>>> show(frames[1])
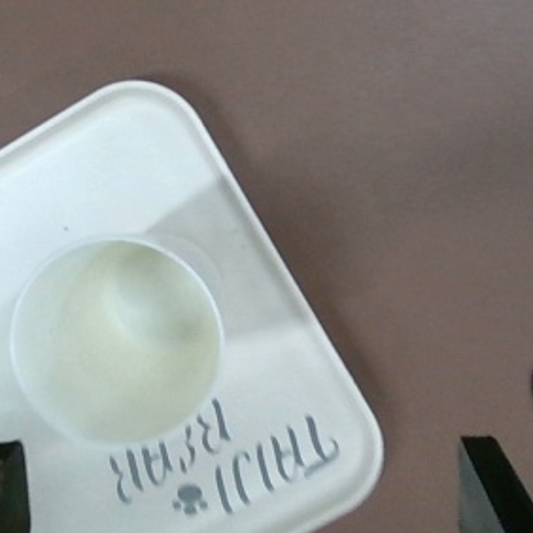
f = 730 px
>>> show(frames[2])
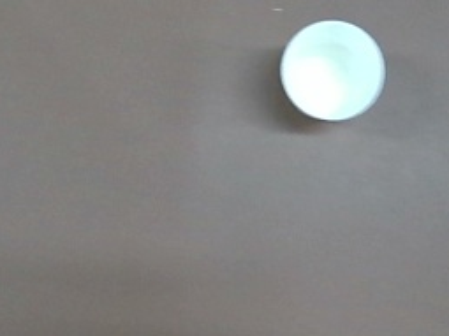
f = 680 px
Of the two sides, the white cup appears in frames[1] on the left.
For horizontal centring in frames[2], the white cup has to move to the left.
